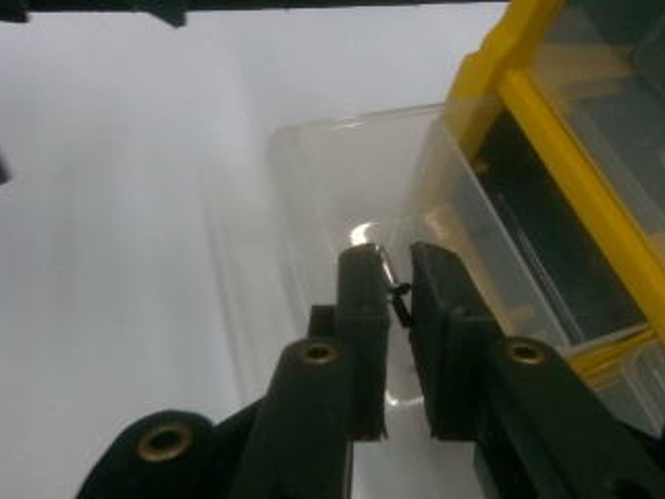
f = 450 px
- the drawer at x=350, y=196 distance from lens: 9 inches
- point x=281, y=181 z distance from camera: 7 inches
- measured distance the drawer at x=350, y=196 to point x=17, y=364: 7 inches
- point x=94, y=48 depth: 13 inches
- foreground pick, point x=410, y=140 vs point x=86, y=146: Point x=410, y=140
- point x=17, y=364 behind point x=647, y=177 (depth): 3 inches
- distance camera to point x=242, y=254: 11 inches
